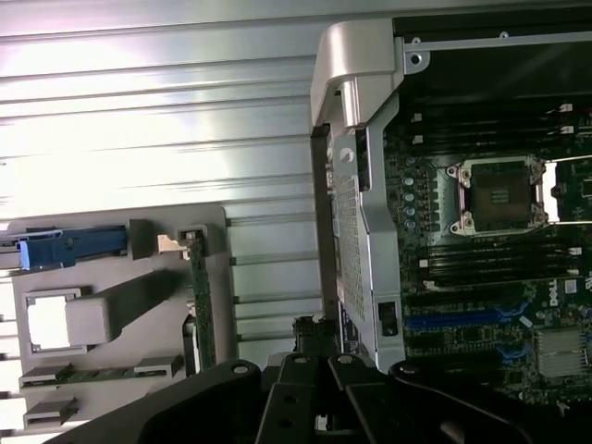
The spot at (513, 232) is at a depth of 35.4 centimetres.
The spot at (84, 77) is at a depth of 36.5 centimetres.
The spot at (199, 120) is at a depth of 36.6 centimetres.
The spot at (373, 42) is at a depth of 20.0 centimetres.
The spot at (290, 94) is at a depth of 36.5 centimetres.
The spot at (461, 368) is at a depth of 35.9 centimetres.
